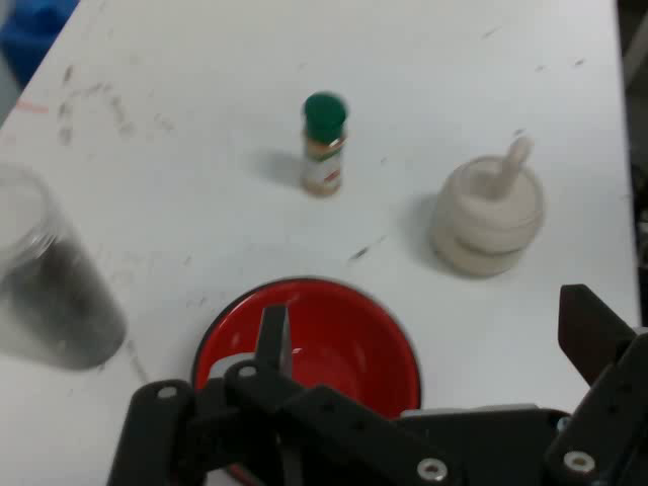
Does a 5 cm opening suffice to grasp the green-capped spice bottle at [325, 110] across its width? yes
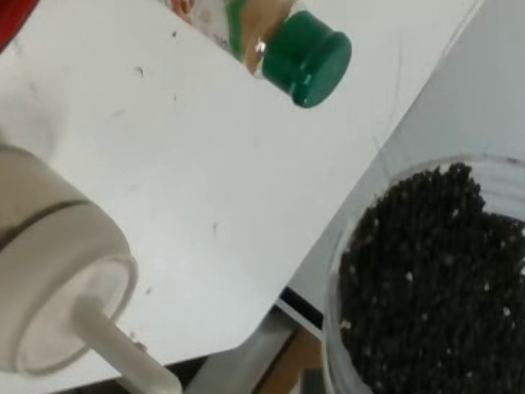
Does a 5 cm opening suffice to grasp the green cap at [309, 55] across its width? yes
